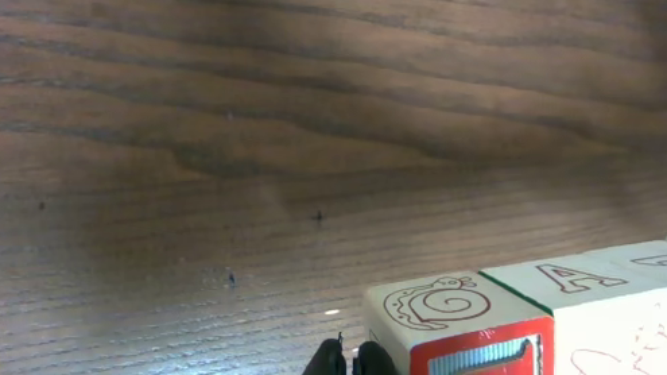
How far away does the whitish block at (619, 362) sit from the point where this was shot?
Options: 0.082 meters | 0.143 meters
0.082 meters
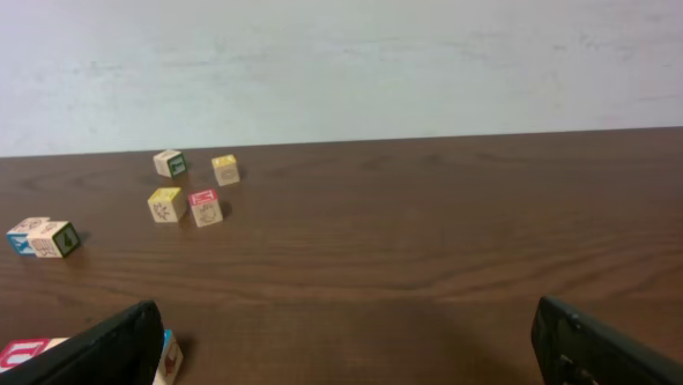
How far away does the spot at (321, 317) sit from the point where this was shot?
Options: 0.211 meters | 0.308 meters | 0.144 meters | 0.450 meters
0.308 meters
